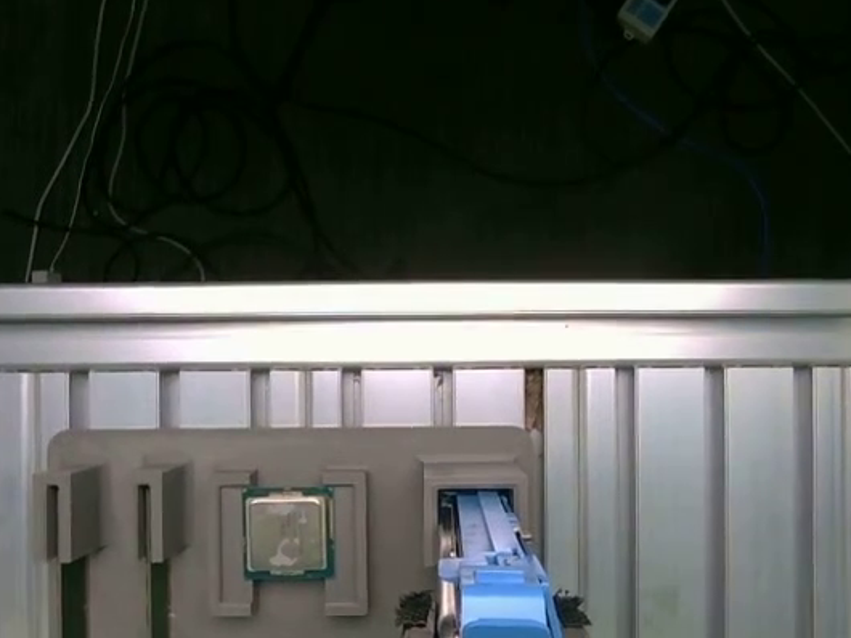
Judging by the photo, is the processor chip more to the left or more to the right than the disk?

left

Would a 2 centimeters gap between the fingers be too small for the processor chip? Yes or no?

yes

